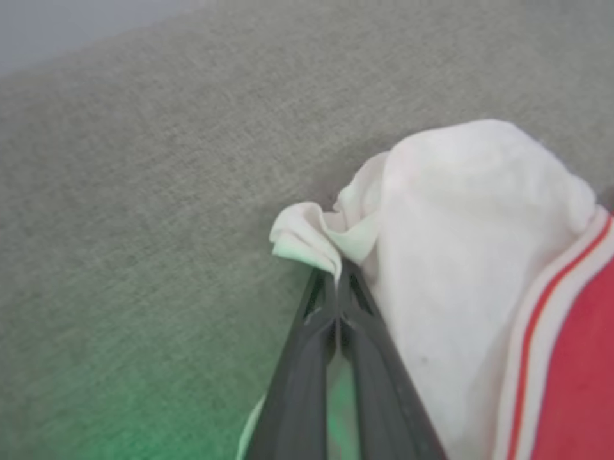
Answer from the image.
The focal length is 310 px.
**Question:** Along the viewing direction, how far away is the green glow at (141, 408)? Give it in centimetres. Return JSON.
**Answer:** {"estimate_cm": 9.6}

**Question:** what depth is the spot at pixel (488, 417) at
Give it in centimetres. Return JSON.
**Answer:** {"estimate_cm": 10.0}

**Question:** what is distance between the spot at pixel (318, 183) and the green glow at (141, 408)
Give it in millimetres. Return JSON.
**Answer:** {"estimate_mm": 94}

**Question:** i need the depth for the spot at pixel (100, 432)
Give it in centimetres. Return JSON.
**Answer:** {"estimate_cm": 9.3}

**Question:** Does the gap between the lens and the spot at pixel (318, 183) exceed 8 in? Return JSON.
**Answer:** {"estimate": false}

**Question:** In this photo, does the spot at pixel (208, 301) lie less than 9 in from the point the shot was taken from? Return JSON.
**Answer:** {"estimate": true}

